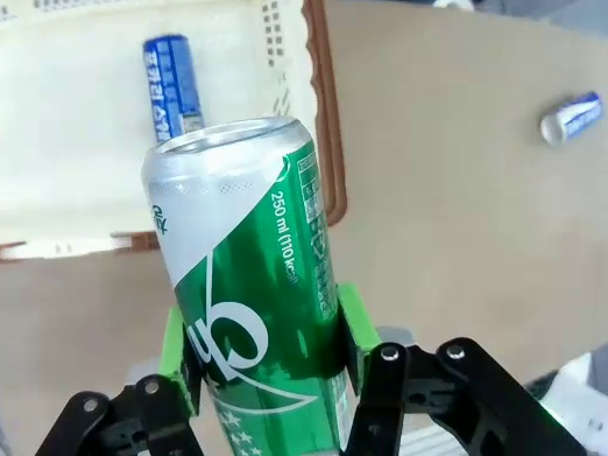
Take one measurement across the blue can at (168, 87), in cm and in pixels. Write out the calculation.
True size ~ 4.7 cm
Edge pixels: (150, 91), (194, 83)
Size in pixels = sqrt((194 - 150)**2 + (91 - 83)**2) = 45 px
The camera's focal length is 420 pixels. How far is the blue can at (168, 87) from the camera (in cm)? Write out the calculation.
Distance = focal length * true size / size in pixels = 420 * 4.7 / 45 = 43.9 cm
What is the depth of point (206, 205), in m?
0.096
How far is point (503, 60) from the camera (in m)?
0.537
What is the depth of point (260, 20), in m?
0.440
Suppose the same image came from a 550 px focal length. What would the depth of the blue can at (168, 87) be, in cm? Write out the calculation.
Distance = focal length * true size / size in pixels = 550 * 4.7 / 45 = 57.4 cm
